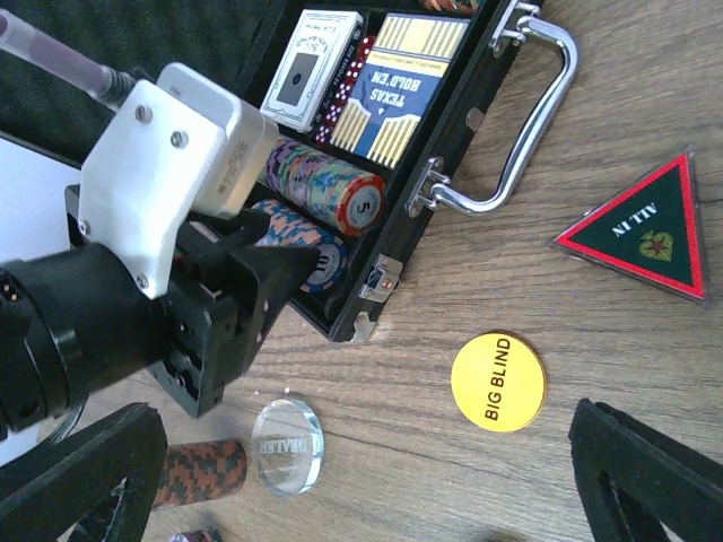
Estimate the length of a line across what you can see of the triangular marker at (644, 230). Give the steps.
Physical size ≈ 5.0 cm
Edges: (628, 274), (671, 161)
Size in pixels = sqrt((671 - 628)^2 + (274 - 161)^2) = 121 px
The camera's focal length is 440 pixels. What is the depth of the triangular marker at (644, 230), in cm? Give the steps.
Depth = focal length * physical size / size in pixels = 440 * 5.0 / 121 = 18.2 cm
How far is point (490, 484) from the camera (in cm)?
21.1
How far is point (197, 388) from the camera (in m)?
0.187
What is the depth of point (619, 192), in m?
0.193
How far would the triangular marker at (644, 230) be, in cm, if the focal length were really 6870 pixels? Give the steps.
Depth = focal length * physical size / size in pixels = 6870 * 5.0 / 121 = 283.9 cm
